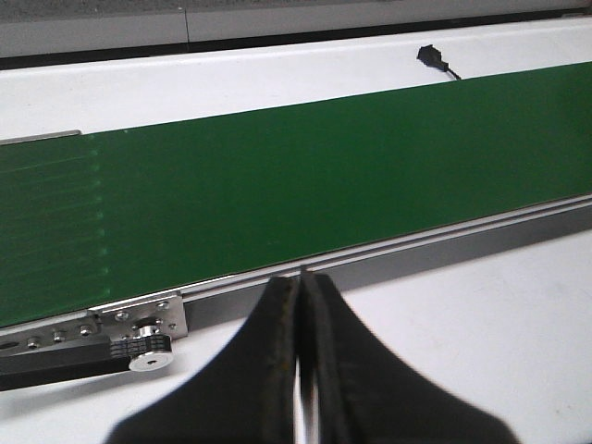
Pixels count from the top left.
**The spot at [251, 290] and the spot at [391, 368]: which of them is farther from the lens? Answer in JSON.**
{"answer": "spot at [251, 290]"}

**Going by depth from the camera, is the spot at [87, 35] the nearer one relative to the spot at [578, 167]? Answer in JSON.**
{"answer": false}

